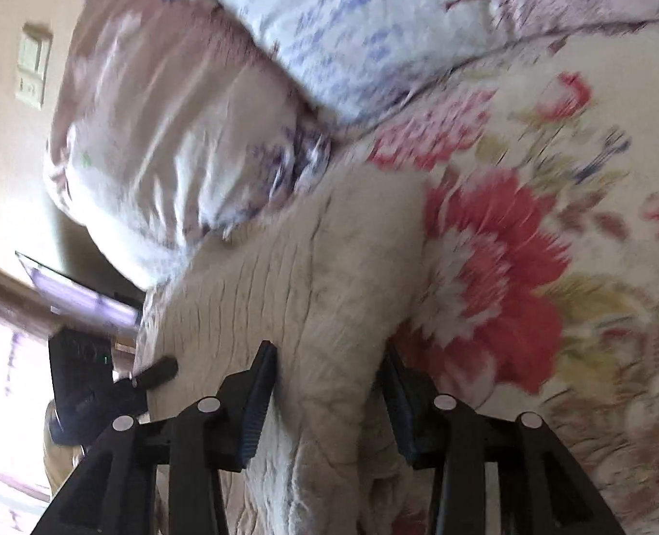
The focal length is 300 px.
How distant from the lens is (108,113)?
0.214 meters

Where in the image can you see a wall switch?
[33,66]

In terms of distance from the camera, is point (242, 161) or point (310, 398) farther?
point (242, 161)

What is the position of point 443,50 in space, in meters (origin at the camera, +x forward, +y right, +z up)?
(0.155, 0.078, 0.150)

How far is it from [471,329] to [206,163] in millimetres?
261

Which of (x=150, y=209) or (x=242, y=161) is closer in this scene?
(x=242, y=161)

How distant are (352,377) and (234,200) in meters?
0.236

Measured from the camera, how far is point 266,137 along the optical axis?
0.246m

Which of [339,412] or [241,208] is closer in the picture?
[339,412]

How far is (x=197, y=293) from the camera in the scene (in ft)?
0.674

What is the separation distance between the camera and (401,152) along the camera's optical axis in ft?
0.635

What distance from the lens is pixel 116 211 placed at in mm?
308

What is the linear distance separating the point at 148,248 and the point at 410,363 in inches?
15.55

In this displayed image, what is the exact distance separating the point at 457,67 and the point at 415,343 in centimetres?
19.5

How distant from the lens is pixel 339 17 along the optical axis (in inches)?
5.90

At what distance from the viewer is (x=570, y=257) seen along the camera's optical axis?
0.097 metres

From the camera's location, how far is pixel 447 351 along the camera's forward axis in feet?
0.405

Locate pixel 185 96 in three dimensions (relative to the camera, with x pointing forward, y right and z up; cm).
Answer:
(21.9, -13.2, 15.8)
